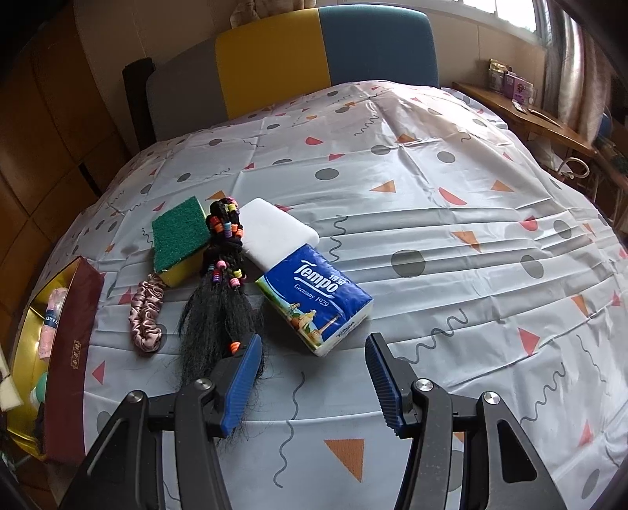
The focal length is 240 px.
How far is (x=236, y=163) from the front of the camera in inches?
15.25

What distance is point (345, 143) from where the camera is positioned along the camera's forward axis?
13.48 inches

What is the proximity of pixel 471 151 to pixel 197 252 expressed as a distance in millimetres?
381

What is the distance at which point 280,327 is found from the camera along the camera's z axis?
18.2cm

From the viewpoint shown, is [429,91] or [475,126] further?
[429,91]

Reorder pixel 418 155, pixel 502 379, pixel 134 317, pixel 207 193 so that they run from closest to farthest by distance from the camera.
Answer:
pixel 502 379 → pixel 134 317 → pixel 418 155 → pixel 207 193

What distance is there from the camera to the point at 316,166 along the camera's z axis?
31.3 centimetres

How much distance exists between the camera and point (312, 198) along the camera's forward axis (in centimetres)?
26.7

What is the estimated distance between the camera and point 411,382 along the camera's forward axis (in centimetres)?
7.4

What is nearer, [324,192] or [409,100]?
[324,192]

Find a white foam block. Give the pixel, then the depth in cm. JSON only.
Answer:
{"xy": [277, 235], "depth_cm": 21.3}

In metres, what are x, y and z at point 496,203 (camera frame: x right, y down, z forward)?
(0.223, -0.086, 0.220)

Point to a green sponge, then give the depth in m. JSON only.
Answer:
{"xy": [181, 237], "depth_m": 0.222}

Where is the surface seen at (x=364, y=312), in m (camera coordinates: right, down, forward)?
(0.036, 0.026, 0.162)

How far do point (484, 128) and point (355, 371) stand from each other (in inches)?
17.88

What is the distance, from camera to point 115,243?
30.1 cm

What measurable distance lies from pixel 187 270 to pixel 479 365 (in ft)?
0.881

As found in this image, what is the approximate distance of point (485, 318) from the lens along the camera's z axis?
15.3 cm

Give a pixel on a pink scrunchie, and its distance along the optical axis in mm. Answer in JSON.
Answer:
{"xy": [146, 310], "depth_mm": 186}

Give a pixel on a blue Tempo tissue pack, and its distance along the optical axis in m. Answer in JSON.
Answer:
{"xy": [314, 298], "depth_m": 0.163}

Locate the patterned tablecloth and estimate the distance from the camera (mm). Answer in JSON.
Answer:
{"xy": [451, 220], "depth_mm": 216}

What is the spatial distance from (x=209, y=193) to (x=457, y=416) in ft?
1.199
